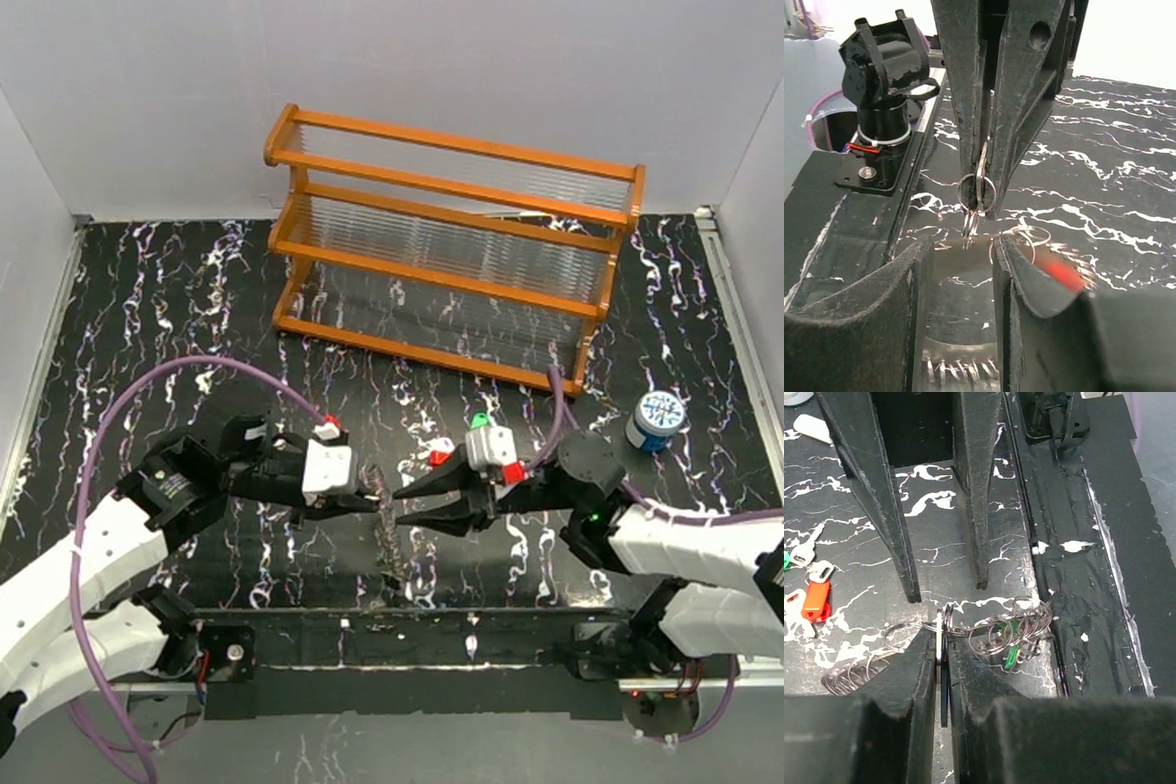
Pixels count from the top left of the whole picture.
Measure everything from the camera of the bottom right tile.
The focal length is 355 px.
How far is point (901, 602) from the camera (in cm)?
34.2
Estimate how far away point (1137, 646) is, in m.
0.303
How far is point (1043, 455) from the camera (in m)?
0.384
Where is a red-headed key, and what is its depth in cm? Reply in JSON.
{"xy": [815, 600], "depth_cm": 34.3}
